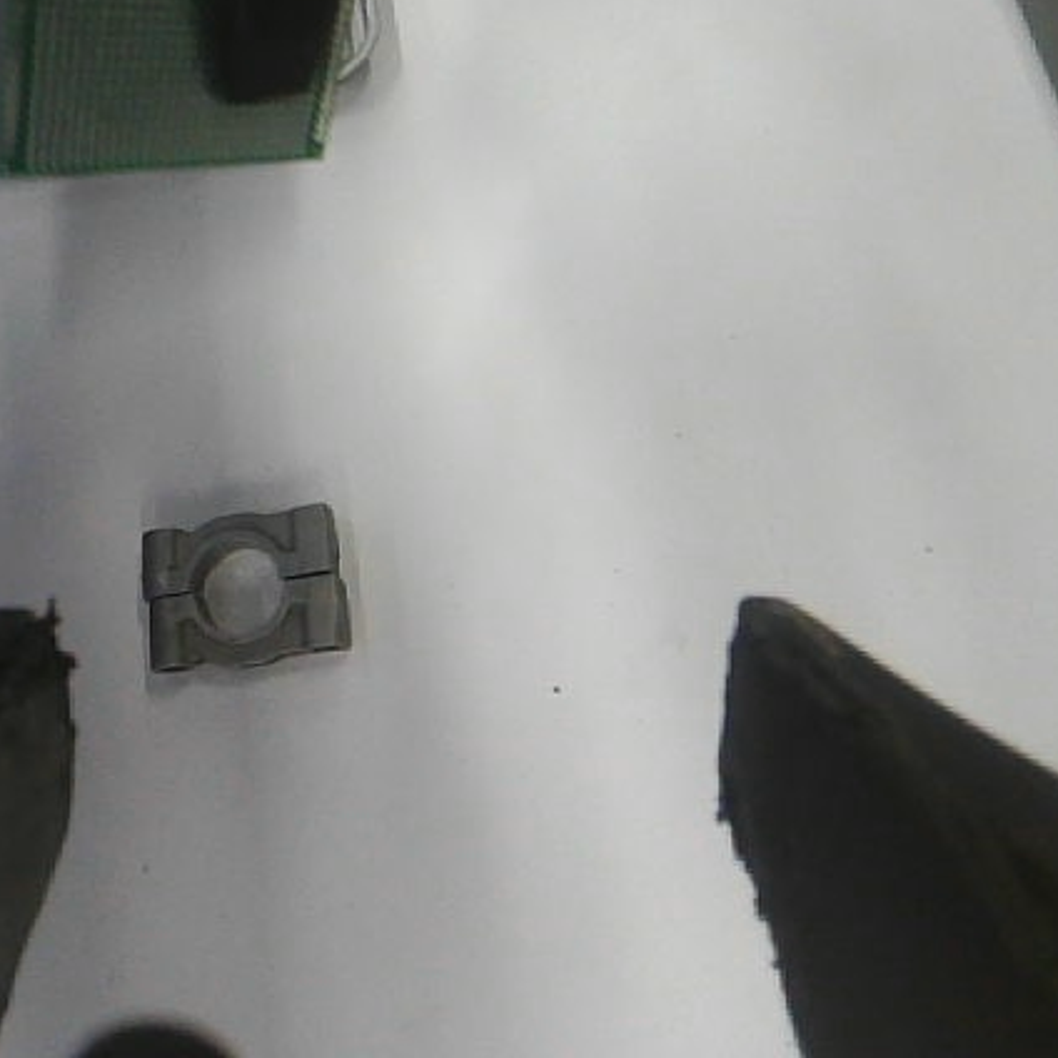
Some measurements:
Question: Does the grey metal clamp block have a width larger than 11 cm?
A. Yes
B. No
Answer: B.

